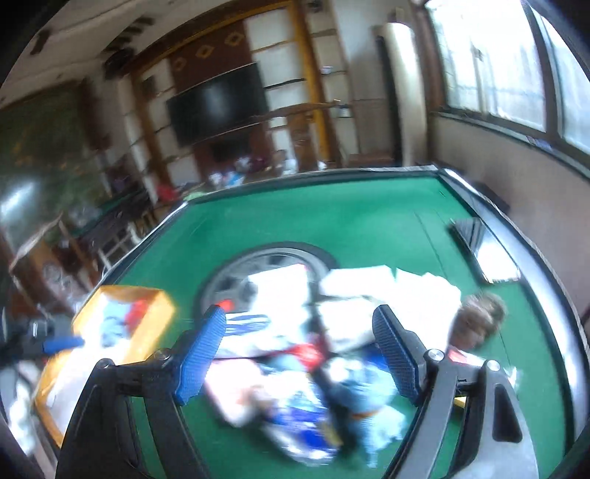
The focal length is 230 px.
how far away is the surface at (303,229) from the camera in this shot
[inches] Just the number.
16.9
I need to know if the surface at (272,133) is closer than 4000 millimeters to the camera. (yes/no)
yes
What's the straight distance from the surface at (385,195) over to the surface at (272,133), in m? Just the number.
2.112
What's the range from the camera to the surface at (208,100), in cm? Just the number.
192.4
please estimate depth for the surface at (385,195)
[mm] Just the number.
482
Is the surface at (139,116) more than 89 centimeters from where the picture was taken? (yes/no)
yes
